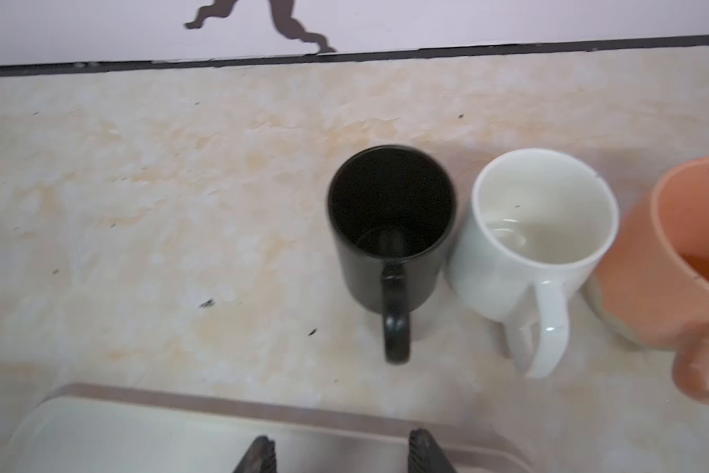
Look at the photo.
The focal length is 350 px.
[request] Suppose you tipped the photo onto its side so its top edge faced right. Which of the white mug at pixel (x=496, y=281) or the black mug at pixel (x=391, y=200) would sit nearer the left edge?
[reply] The white mug.
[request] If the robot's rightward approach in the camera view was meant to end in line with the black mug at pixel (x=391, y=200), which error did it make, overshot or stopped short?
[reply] Stopped short.
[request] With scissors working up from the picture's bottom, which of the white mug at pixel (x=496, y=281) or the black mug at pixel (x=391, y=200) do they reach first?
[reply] The white mug.
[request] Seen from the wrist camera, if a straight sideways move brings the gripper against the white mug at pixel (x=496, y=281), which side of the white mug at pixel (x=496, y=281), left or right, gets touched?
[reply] Left.
